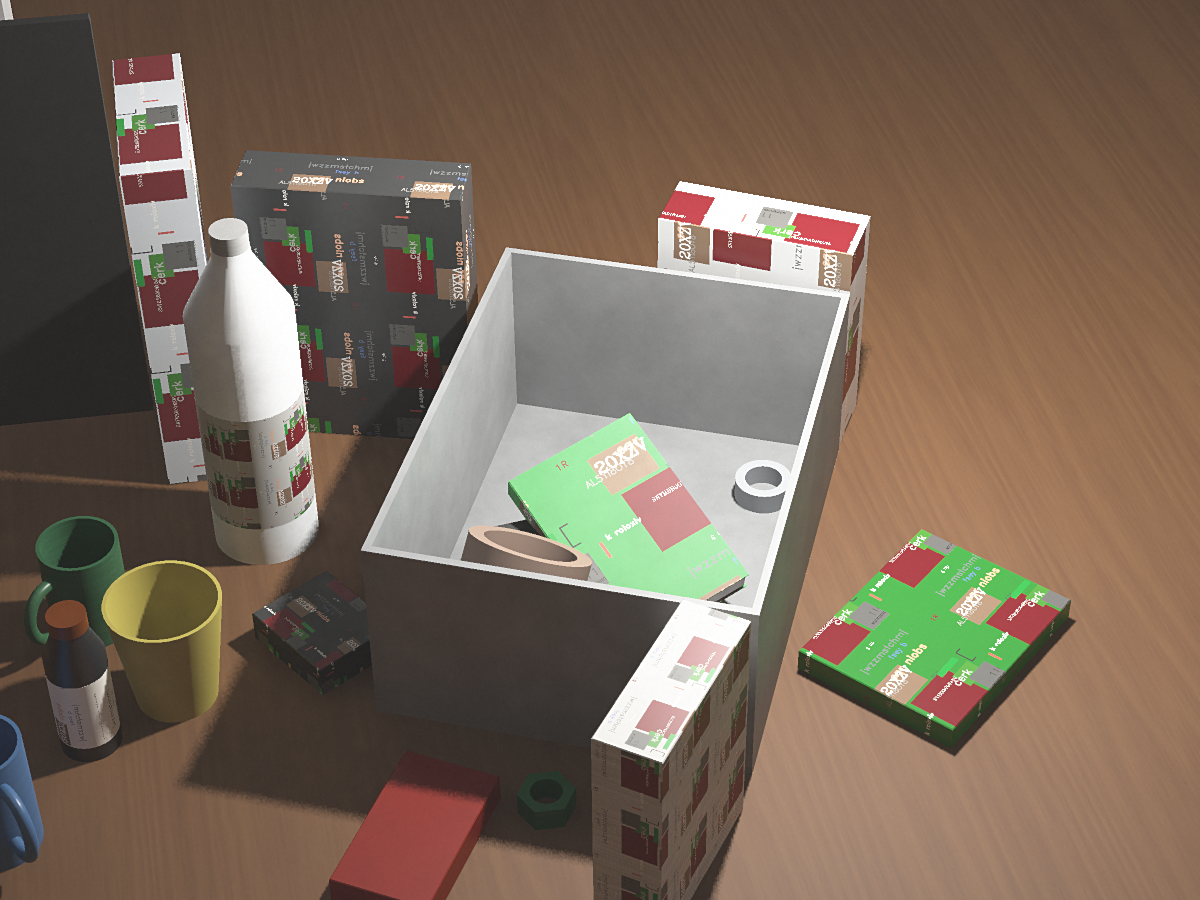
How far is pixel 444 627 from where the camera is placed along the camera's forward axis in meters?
1.809

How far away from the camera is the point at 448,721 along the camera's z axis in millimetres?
1875

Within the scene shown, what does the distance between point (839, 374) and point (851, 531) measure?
0.134 metres

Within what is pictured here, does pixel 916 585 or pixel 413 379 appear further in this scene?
pixel 413 379

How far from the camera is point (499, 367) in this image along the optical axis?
2091 millimetres

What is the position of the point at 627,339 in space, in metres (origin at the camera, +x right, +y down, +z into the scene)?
(0.024, -0.097, 2.099)

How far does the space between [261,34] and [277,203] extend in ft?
2.473

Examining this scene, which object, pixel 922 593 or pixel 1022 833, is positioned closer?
pixel 1022 833

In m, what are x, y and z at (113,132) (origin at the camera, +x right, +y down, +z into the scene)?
(-0.514, -0.336, 2.539)

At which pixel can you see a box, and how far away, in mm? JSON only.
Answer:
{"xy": [934, 637], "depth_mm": 1915}

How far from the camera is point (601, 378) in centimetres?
213.5

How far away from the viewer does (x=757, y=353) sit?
207.4cm

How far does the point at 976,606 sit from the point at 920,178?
2.155ft

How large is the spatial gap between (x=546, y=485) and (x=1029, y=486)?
1.428ft

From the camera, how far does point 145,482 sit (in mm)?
2102

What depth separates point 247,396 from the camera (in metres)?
1.903

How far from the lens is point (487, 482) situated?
6.867ft

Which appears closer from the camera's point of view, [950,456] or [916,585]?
[916,585]
